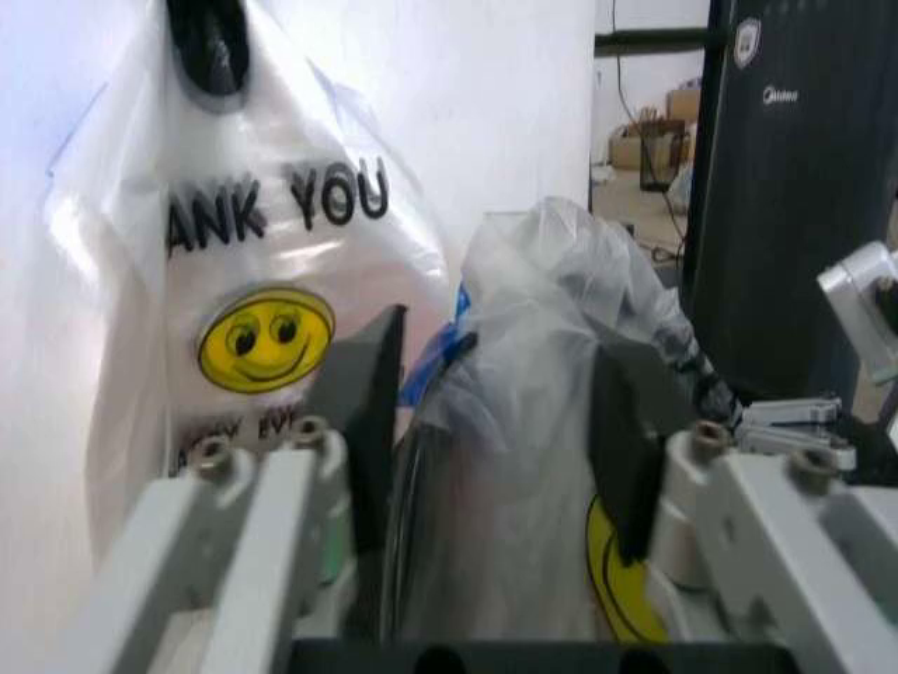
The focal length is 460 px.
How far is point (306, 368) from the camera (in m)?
0.405
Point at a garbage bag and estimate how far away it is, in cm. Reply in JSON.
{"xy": [235, 216], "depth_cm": 37.4}
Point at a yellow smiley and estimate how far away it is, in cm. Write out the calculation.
Location: (270, 337)
Endpoints: (202, 340), (330, 340)
Span in the image = 330 - 202 = 128 px
Real span ~ 10.3 cm
Depth = focal length * real span / span in the image = 460 * 10.3 / 128 = 37.0 cm
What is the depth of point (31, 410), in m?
0.323
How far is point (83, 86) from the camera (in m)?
0.308
